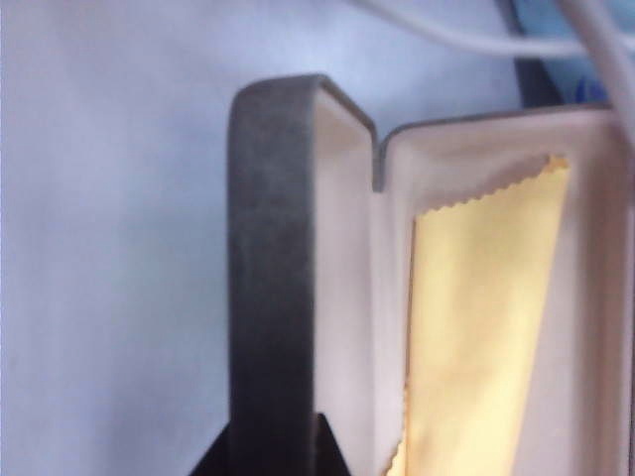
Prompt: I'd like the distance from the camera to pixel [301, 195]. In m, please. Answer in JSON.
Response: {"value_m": 0.066}

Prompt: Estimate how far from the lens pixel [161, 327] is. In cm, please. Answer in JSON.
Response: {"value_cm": 14.8}

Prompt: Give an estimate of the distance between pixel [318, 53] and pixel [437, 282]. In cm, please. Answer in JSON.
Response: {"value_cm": 8.1}

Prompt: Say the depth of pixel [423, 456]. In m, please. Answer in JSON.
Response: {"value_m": 0.129}

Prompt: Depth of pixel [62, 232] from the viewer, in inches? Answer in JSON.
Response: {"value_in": 5.6}

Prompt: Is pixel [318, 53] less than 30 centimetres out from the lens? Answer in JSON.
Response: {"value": true}

